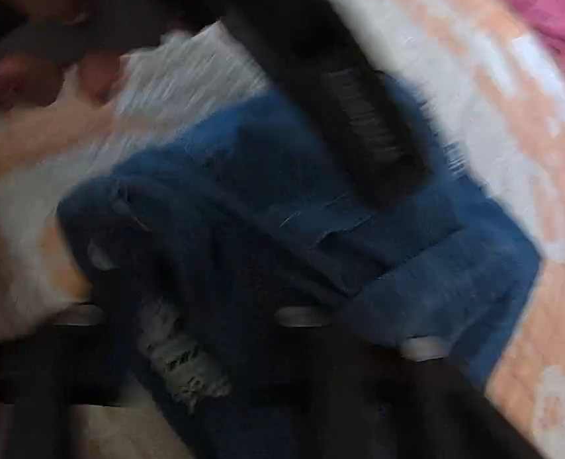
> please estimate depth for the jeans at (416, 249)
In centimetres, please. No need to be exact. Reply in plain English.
It's 15 cm away.
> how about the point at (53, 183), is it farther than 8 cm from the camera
yep
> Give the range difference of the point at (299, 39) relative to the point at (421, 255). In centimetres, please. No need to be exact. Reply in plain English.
Estimated -7 cm.
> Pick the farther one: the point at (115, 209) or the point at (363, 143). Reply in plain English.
Probably the point at (115, 209).
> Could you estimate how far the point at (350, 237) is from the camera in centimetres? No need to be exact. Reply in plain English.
Approximately 15 cm.
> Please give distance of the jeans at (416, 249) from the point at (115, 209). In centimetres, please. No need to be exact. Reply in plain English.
11 cm or so.
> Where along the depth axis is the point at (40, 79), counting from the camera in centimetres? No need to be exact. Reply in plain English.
It's about 9 cm away.
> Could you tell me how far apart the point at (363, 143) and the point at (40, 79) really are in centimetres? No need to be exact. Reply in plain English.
approx 9 cm
